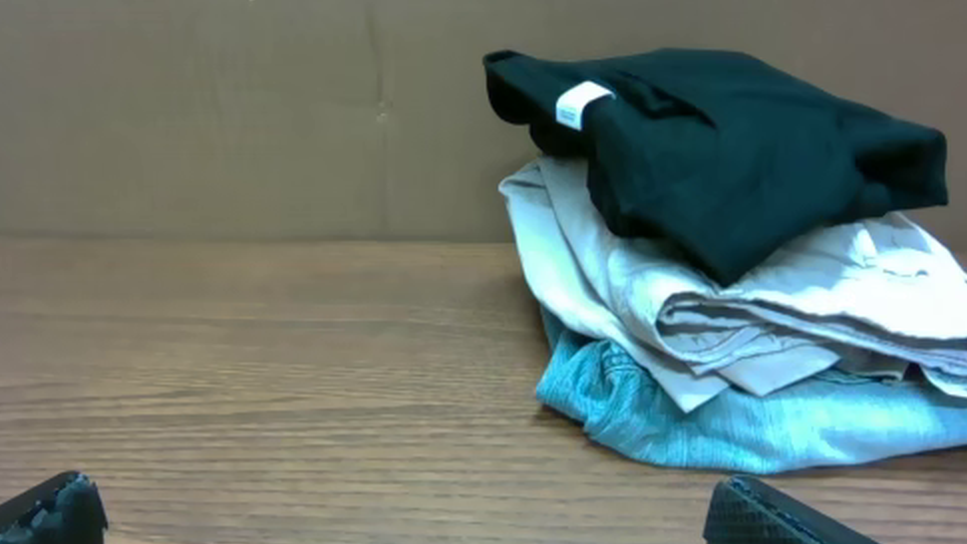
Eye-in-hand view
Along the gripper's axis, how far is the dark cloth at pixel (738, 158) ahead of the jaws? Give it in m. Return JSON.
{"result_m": 0.266}
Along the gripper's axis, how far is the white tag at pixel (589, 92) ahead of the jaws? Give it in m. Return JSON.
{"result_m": 0.317}
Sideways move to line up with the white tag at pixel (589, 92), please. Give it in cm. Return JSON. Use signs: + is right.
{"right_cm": 10.7}
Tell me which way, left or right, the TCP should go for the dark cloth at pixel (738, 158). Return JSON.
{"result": "right"}
